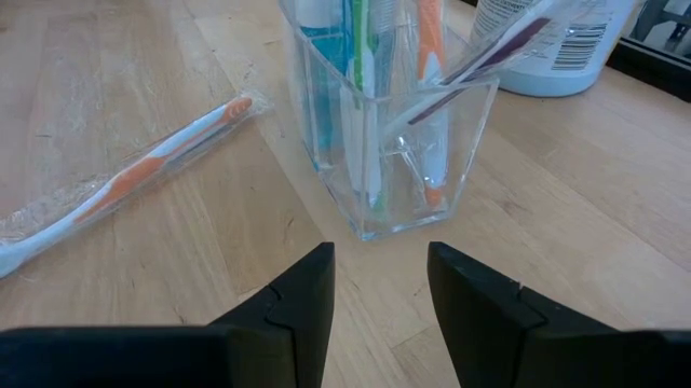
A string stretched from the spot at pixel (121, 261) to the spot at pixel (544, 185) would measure 22.8 centimeters.
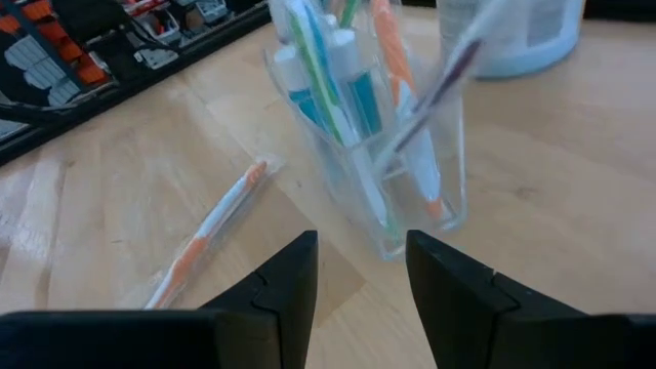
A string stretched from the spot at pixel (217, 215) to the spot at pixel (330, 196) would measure 8.2 centimeters.
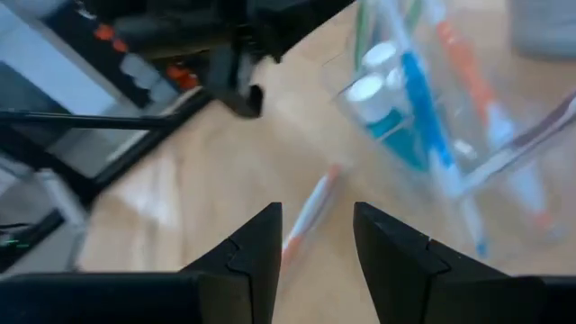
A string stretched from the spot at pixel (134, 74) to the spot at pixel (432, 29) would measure 263.8 centimeters.
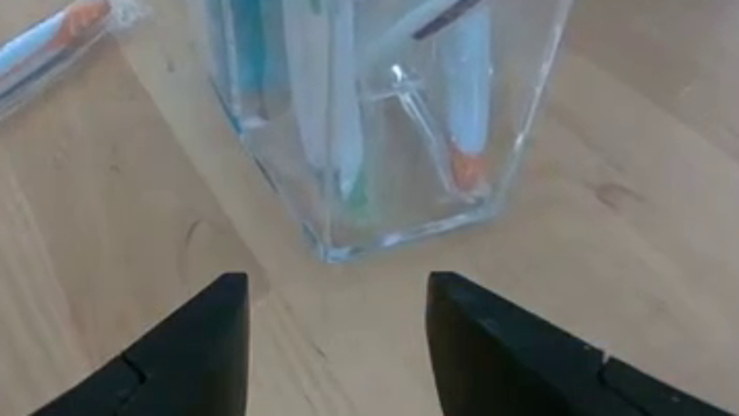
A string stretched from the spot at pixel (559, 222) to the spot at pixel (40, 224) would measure 14.3 centimeters.
